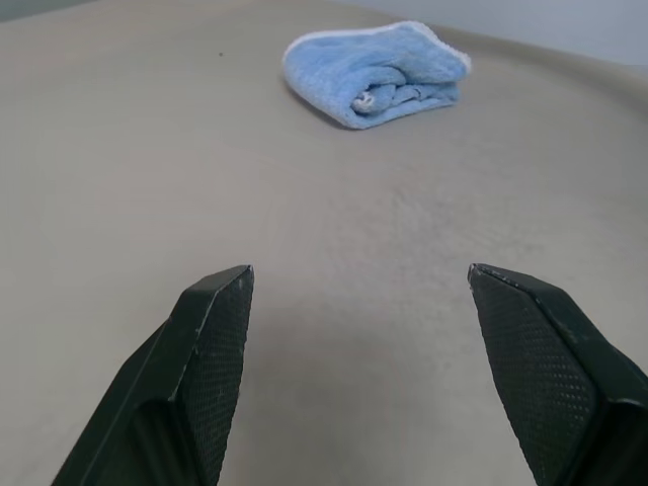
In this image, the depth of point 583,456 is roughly 6.2 cm.
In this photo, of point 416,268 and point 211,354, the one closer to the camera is point 211,354.
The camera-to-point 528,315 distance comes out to 7.6 cm.
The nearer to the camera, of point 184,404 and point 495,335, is point 184,404.
